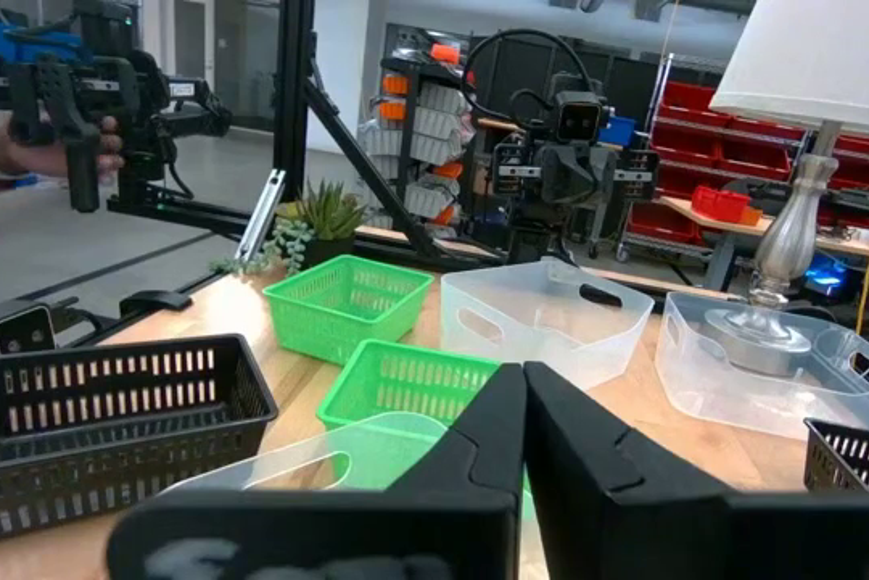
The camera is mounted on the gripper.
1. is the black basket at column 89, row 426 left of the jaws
Yes
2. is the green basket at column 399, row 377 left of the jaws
Yes
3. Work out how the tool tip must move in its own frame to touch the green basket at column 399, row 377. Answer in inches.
2.5 to the left, 5.7 down, 10.0 forward
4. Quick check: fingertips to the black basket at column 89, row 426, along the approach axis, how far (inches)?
7.4
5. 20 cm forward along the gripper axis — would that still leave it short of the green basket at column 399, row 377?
Yes
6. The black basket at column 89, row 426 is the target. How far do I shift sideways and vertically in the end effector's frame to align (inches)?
10.1 to the left, 5.6 down
